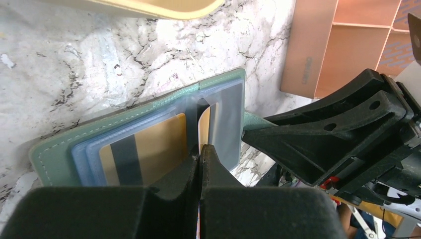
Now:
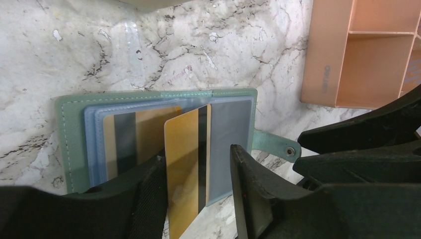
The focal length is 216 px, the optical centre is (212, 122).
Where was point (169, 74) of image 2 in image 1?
[153, 86]
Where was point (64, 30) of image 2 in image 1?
[17, 52]
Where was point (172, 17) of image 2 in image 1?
[155, 20]
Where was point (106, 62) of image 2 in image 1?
[79, 85]
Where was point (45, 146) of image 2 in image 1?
[11, 196]
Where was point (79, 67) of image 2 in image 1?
[43, 97]
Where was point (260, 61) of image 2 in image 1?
[246, 56]
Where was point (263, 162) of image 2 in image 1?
[244, 154]
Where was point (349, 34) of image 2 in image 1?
[333, 25]
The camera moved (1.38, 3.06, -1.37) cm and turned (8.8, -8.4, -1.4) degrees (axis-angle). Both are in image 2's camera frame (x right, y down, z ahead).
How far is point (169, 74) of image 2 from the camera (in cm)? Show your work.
Same point in image 1: (153, 86)
Lens distortion: small
Without the rotation = (153, 86) rotated by (-8.8, 8.4, 1.4) degrees = (187, 119)
Parallax in y = 119 - 74 = 45 px
Pixels from centre = 119 - 122 = -3 px
Depth = (focal length · move down - pixels from centre · move ahead) / parallax = (216 · 3.06 - (-3) · (-1.37)) / 45 = (660.96 - 4.11) / 45 = 656.85 / 45 = 14.6 cm
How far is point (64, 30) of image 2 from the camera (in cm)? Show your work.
Same point in image 1: (17, 52)
Lens distortion: small
Without the rotation = (17, 52) rotated by (-8.8, 8.4, 1.4) degrees = (75, 89)
Parallax in y = 89 - 30 = 59 px
Pixels from centre = 89 - 122 = -33 px
Depth = (focal length · move down - pixels from centre · move ahead) / parallax = (216 · 3.06 - (-33) · (-1.37)) / 59 = (660.96 - 45.21) / 59 = 615.75 / 59 = 10.4 cm
